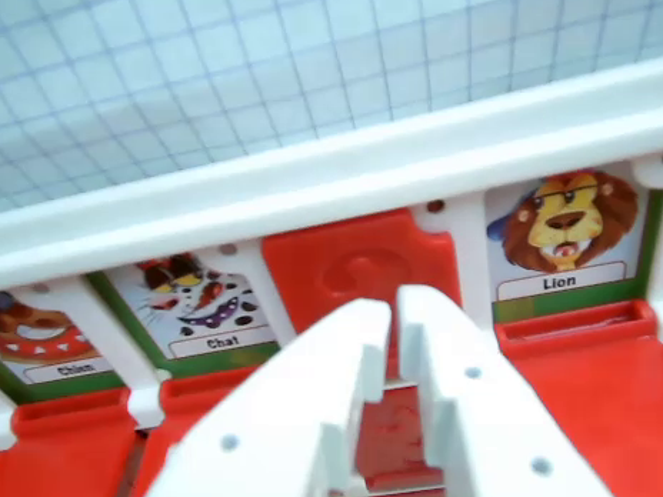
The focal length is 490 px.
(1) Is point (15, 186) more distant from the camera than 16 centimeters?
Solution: No
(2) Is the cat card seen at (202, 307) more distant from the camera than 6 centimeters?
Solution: Yes
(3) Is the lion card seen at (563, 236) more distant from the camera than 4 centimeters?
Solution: Yes
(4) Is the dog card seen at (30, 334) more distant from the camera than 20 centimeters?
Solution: No
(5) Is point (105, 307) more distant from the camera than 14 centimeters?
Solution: No
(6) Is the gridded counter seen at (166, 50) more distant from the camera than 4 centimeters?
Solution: Yes
